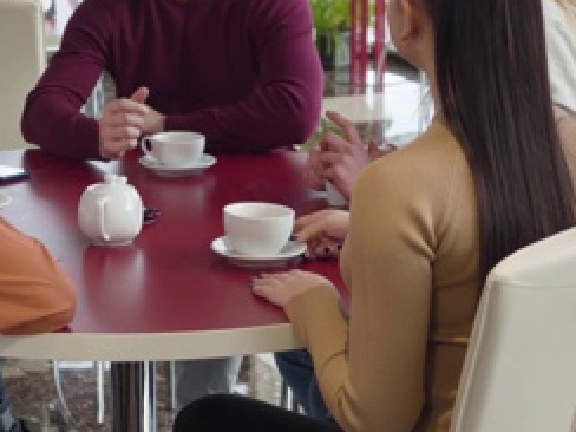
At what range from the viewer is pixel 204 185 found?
2.57 metres

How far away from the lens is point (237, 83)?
3075mm

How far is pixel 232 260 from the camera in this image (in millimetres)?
2050

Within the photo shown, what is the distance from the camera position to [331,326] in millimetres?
1802

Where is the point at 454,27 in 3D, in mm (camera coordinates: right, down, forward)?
(193, -221, 1736)

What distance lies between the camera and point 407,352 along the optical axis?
1.71 m

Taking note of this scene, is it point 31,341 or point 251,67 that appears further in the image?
point 251,67

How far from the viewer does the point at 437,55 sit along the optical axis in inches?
69.4

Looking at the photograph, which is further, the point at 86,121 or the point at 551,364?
the point at 86,121

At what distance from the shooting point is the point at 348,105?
288 inches

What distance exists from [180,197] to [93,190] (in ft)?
1.16

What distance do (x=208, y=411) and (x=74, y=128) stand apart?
33.5 inches

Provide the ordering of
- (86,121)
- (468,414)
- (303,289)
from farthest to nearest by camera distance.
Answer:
(86,121) → (303,289) → (468,414)

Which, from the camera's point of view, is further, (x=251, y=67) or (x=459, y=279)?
(x=251, y=67)

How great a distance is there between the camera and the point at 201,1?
3047 millimetres

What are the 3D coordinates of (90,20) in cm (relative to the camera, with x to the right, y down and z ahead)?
(-42, -41, 308)

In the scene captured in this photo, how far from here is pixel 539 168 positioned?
177cm

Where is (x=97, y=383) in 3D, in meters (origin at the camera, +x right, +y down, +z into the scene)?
(-0.47, 0.42, 3.65)

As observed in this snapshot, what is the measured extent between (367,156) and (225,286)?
538mm

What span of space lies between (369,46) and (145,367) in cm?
639

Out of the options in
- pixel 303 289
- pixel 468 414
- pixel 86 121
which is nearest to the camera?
pixel 468 414

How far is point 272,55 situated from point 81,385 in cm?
117

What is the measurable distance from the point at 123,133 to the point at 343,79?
5.51 metres
